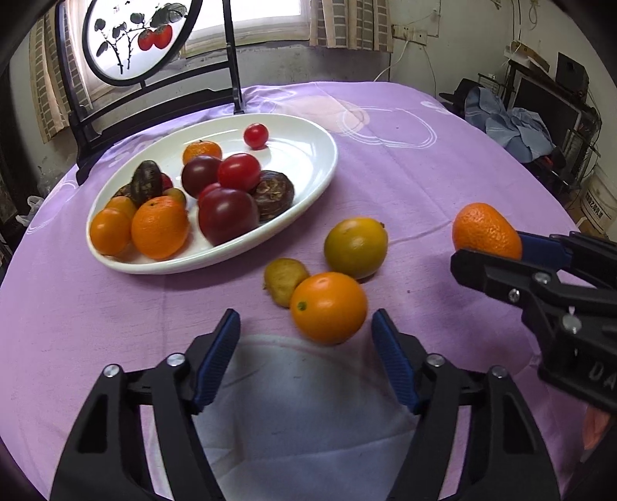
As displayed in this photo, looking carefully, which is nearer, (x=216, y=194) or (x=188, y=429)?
(x=188, y=429)

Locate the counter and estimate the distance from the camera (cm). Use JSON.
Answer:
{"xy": [405, 162], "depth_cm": 23.5}

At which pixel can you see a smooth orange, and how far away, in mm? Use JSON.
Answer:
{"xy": [328, 307], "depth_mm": 105}

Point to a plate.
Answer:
(316, 180)

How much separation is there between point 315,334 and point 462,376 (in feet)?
0.227

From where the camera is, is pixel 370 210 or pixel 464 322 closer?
pixel 464 322

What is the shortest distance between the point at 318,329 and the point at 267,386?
4.4cm

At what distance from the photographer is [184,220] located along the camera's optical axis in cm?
14.9

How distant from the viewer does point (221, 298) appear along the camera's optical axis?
0.467 feet

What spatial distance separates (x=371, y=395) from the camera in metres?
0.105

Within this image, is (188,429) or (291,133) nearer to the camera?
(188,429)

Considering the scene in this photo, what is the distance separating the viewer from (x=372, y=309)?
13.7 centimetres

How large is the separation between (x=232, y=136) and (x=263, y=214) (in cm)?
17.6

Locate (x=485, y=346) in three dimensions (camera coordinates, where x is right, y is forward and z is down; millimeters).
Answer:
(117, 112, 60)

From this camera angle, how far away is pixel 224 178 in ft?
0.474

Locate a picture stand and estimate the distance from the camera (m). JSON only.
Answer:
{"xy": [154, 96], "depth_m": 0.700}

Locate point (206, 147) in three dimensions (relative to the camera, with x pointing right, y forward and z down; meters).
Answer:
(-0.100, 0.207, -0.107)

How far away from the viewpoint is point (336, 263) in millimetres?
135

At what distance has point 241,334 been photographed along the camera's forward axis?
128mm

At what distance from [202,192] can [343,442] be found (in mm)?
184

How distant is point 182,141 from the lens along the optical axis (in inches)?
10.23
